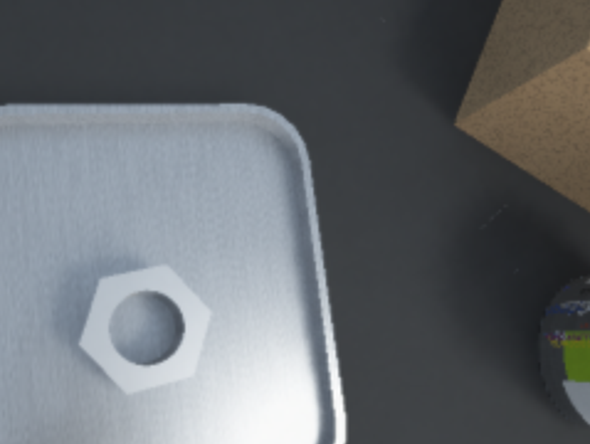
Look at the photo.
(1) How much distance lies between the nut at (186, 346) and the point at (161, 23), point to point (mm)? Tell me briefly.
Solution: Between the nut at (186, 346) and the point at (161, 23), the distance is 130 millimetres.
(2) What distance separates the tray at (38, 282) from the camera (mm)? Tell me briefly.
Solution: The range from the camera to the tray at (38, 282) is 183 millimetres.
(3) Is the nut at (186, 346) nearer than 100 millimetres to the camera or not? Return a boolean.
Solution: false
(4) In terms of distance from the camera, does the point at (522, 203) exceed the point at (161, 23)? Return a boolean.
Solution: true
